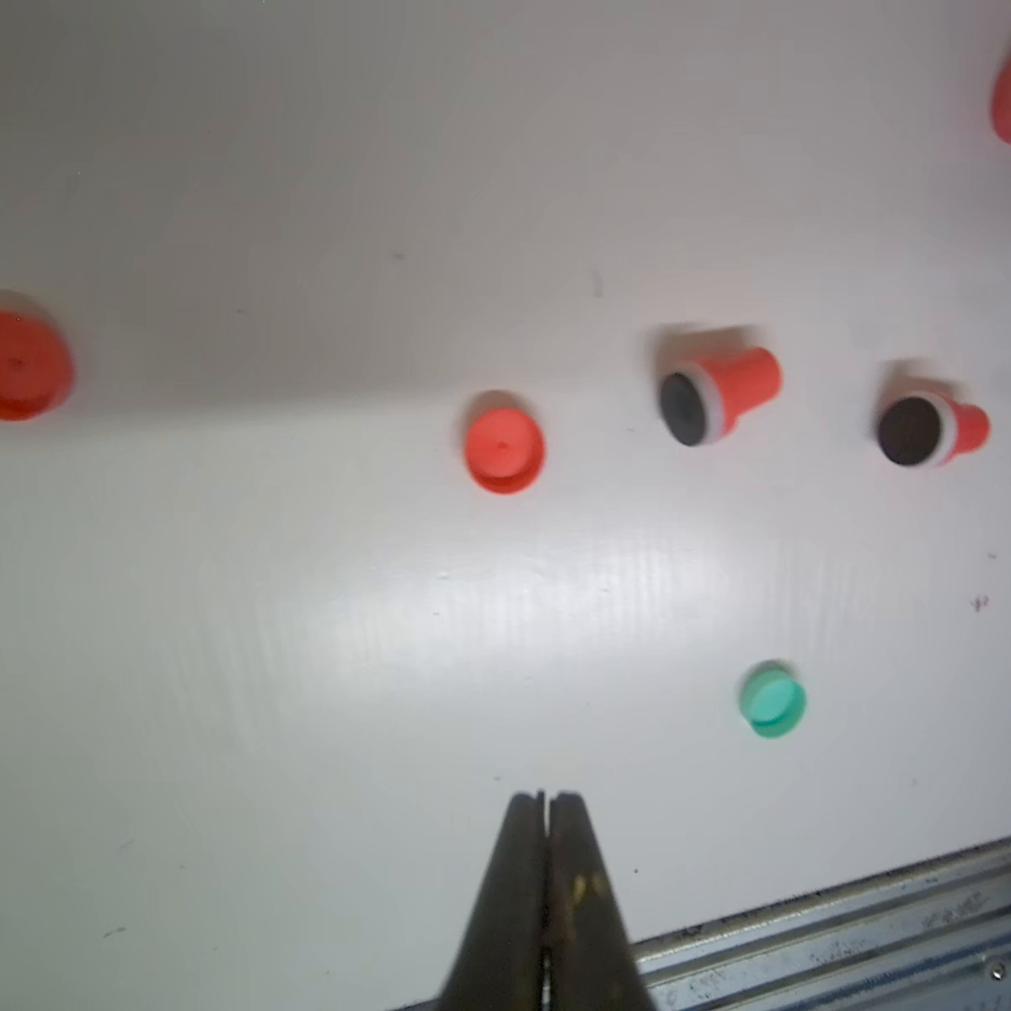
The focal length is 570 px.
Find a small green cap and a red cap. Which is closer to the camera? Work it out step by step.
Small green cap: pixel (772, 697), depth ≈ 23.4 cm
Red cap: pixel (3, 352), depth ≈ 14.9 cm
Comparison: 14.9 < 23.4
Answer: red cap
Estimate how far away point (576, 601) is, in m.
0.206
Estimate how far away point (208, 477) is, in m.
0.169
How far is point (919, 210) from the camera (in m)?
0.194
